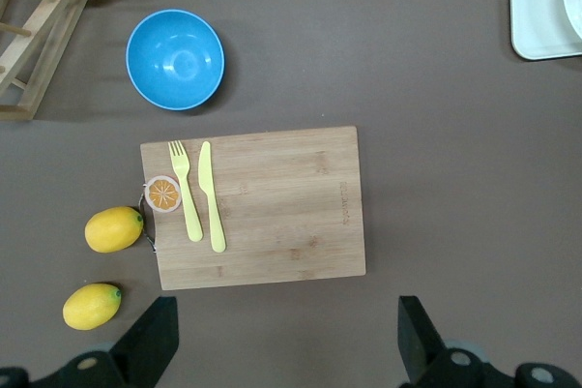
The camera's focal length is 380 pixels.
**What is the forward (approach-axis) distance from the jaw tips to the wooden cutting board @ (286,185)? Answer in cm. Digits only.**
41.3

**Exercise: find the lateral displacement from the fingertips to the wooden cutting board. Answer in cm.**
3.0 left

